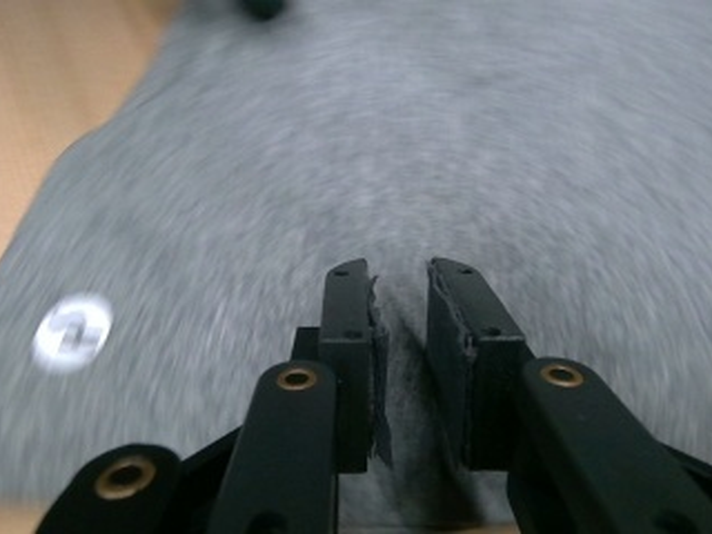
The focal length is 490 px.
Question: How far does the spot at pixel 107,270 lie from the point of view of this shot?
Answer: 10.1 centimeters

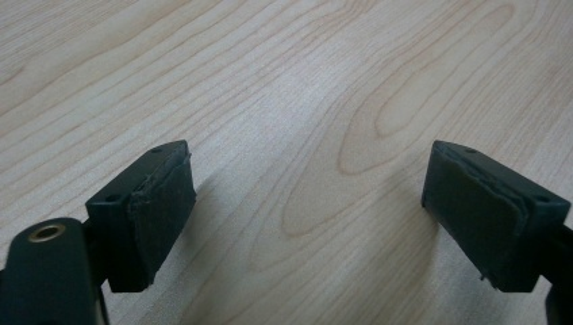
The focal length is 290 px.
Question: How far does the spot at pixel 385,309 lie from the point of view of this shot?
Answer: 10.3 centimeters

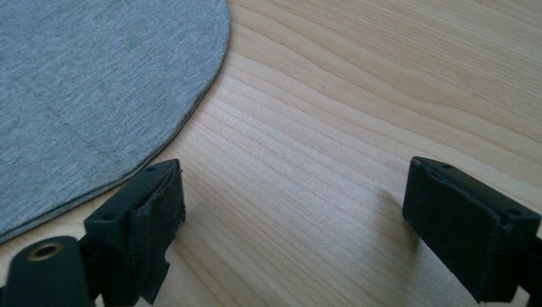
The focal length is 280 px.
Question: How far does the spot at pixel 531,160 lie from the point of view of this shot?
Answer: 11.7 centimeters

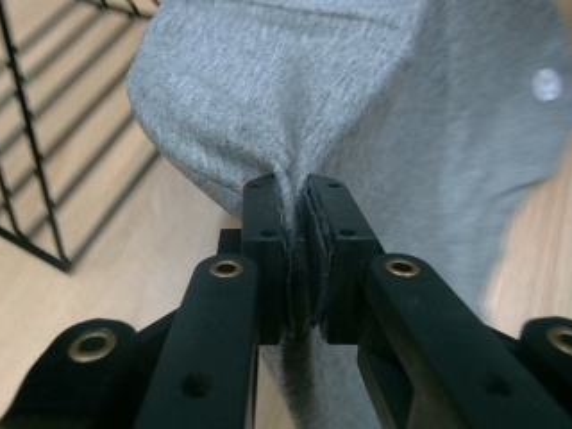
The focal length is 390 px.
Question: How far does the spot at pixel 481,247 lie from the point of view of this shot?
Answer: 18.7 centimeters

